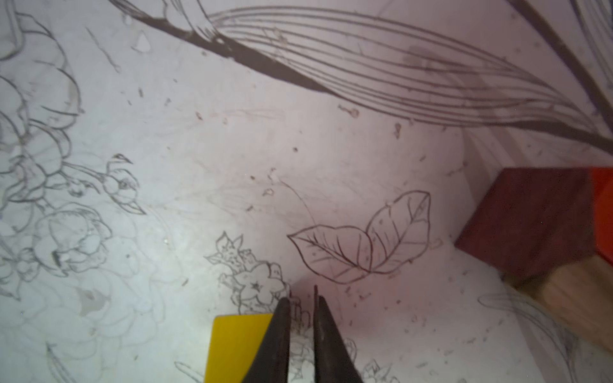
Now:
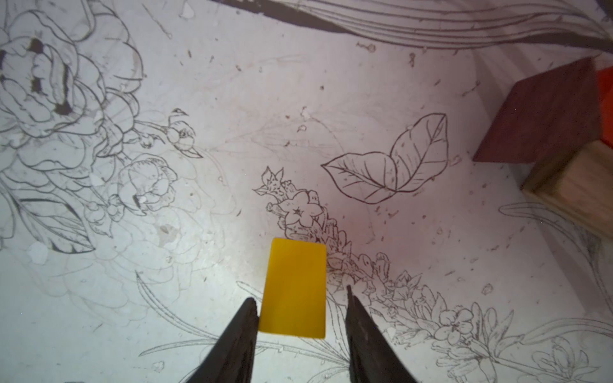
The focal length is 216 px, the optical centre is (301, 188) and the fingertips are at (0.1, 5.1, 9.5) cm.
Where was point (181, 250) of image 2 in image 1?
[108, 320]
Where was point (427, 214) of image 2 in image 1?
[402, 299]
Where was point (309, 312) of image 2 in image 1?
out of view
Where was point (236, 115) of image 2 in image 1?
[192, 170]
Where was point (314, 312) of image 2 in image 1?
out of view
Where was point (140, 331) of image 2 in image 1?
out of view
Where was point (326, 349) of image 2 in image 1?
out of view
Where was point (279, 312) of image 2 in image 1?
out of view
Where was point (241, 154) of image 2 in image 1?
[193, 215]
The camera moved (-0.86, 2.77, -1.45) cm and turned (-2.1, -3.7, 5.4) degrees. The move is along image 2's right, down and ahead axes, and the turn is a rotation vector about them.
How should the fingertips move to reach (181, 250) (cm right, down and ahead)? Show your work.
In image 1: (108, 320)
Lens distortion: small
With the camera's turn undone = (108, 320) rotated by (2.1, 3.7, -5.4) degrees = (147, 319)
Shift in y = 319 - 250 = 69 px
Pixels from centre = 319 - 188 = 131 px
Depth = (focal length * move down - pixels from centre * move ahead) / shift = (216 * 2.77 - 131 * (-1.45)) / 69 = (598.32 - (-189.95)) / 69 = 788.27 / 69 = 11.4 cm
Right of the camera ~ -6.3 cm
Down from the camera ~ 3.1 cm
Offset = (right, down, depth) - fingertips = (-6.3, 3.1, 11.4) - (0.1, 5.1, 9.5) = (-6.4, -2.0, 1.9) cm
Is that point where the fingertips would close? no
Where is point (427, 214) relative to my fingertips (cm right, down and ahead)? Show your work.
In image 1: (402, 299)
Lens distortion: small
With the camera's turn undone = (402, 299) rotated by (2.1, 3.7, -5.4) degrees = (428, 282)
Shift in y = 282 - 214 = 68 px
Pixels from centre = 282 - 188 = 94 px
Depth = (focal length * move down - pixels from centre * move ahead) / shift = (216 * 2.77 - 94 * (-1.45)) / 68 = (598.32 - (-136.3)) / 68 = 734.62 / 68 = 10.8 cm
Right of the camera = (x - centre x) * depth / focal length = (427 - 301) * 10.8 / 216 = 6.3 cm
Down from the camera = (y - centre y) * depth / focal length = (214 - 188) * 10.8 / 216 = 1.3 cm
Offset = (right, down, depth) - fingertips = (6.3, 1.3, 10.8) - (0.1, 5.1, 9.5) = (6.2, -3.8, 1.3) cm
Is that point where the fingertips would close? no
